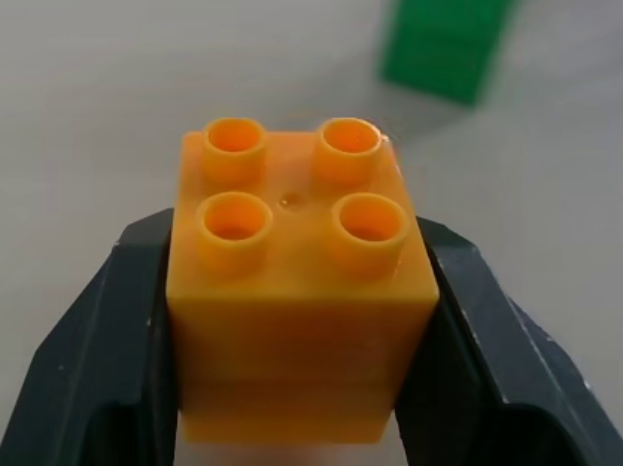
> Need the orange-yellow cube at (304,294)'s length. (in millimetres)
46 millimetres
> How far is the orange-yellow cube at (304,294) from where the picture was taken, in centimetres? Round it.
7 centimetres
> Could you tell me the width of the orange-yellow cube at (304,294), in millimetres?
31 millimetres
